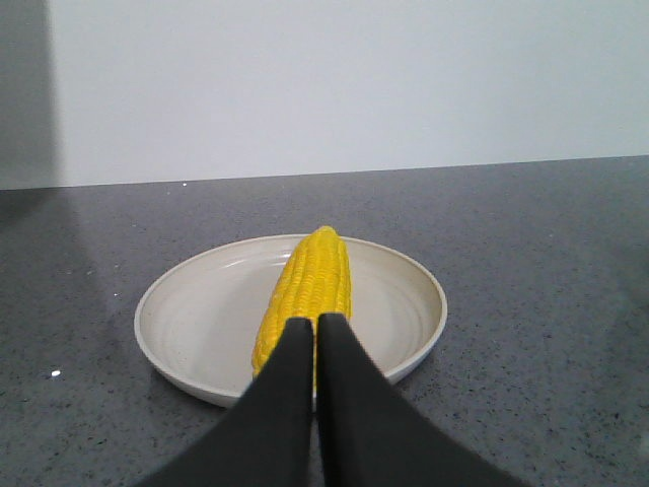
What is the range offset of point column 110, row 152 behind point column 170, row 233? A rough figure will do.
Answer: I'd say 17cm.
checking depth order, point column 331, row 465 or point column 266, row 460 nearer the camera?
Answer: Point column 266, row 460 is nearer the lens.
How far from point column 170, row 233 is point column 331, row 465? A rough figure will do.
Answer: Close to 43cm.
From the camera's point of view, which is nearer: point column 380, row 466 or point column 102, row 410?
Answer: Point column 380, row 466 is nearer.
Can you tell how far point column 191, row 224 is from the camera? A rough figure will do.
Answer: 51cm from the camera.
